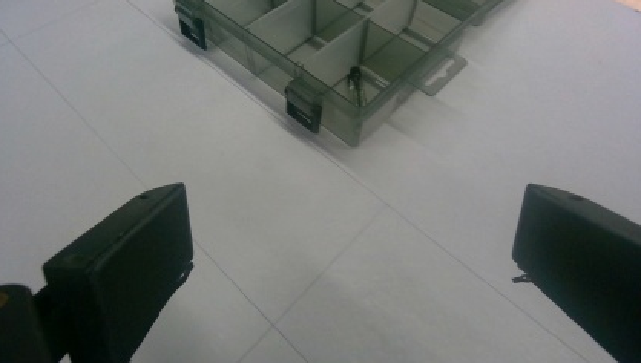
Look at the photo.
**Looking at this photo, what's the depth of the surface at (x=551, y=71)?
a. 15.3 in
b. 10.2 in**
b

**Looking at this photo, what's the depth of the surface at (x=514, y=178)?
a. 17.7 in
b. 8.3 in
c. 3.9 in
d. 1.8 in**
b

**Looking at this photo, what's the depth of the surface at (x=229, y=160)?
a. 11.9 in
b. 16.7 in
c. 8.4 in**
c

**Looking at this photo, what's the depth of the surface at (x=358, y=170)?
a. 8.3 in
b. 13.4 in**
a

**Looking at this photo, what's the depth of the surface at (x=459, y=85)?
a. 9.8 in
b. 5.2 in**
a

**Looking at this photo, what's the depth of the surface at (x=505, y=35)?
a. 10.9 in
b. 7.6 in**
a

